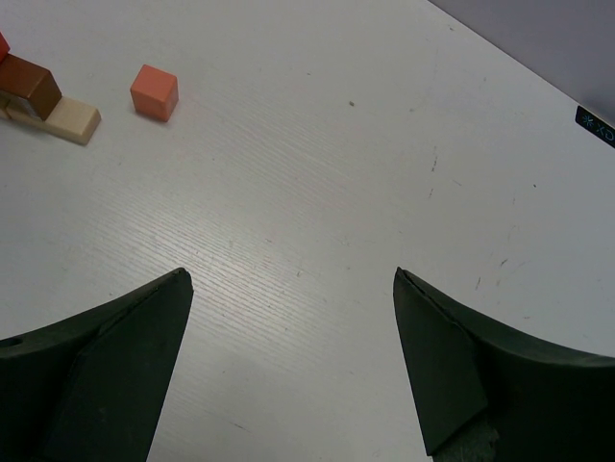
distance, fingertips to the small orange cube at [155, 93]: 9.7 inches
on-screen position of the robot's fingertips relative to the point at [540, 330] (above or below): Above
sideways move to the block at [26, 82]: Left by 7.9 inches
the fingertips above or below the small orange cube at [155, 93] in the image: Below
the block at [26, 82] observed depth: 10.7 inches
